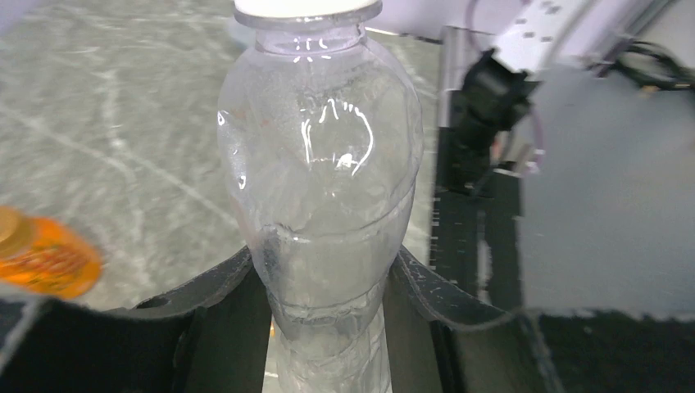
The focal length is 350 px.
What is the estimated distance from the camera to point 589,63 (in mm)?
669

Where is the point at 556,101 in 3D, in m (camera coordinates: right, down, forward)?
(0.369, -0.172, 0.616)

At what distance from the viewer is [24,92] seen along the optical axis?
19.64 inches

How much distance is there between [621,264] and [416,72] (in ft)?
1.38

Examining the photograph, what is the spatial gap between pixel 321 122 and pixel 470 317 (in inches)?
1.96

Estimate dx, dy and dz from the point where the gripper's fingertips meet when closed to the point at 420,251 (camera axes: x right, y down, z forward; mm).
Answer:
(99, 49, 293)

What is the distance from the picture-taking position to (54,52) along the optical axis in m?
0.54

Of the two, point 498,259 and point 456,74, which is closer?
point 498,259

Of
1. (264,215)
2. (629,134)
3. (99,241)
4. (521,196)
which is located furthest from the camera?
(629,134)

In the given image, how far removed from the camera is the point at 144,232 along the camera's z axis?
41.5cm

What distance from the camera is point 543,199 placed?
502mm

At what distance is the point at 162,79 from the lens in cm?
54.1

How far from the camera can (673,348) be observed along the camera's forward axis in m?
0.03

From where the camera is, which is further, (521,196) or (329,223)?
(521,196)

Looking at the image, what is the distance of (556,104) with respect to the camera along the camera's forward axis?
61.1cm

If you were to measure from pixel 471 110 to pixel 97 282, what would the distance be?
49.2 cm

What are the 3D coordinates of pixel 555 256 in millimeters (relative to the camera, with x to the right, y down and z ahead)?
(272, 75, 457)

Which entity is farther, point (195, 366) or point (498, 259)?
point (498, 259)

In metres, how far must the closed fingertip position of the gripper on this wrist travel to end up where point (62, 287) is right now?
0.34

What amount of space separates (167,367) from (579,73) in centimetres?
81.6

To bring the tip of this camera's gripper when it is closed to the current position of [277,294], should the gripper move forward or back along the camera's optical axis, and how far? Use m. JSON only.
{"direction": "back", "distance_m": 0.048}

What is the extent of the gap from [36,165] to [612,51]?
3.047ft

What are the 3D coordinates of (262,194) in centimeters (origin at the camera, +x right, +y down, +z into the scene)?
(-2.0, -0.1, 8.6)

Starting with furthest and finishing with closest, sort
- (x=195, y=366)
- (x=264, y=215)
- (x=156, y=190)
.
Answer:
(x=156, y=190), (x=264, y=215), (x=195, y=366)

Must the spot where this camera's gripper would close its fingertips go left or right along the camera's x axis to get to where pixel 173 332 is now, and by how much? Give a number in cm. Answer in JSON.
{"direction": "left", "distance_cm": 2.3}

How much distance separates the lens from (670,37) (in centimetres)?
76.1

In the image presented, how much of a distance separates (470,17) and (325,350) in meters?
0.73
